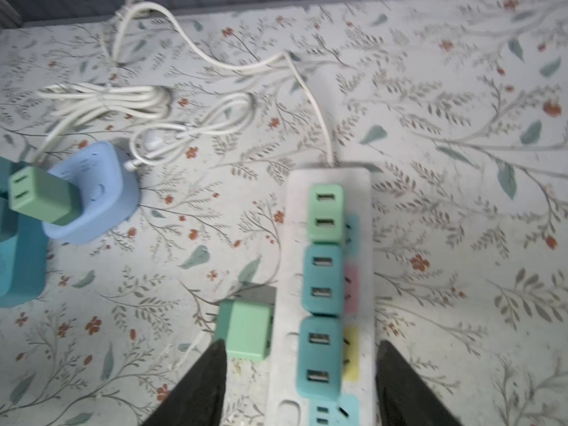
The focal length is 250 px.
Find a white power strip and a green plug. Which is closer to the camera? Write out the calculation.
White power strip: at (288, 423), depth ≈ 17.5 cm
Green plug: at (43, 196), depth ≈ 23.0 cm
Depths: 17.5 < 23.0
Answer: white power strip
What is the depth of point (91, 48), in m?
0.415
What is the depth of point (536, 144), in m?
0.238
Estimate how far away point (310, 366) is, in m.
0.142
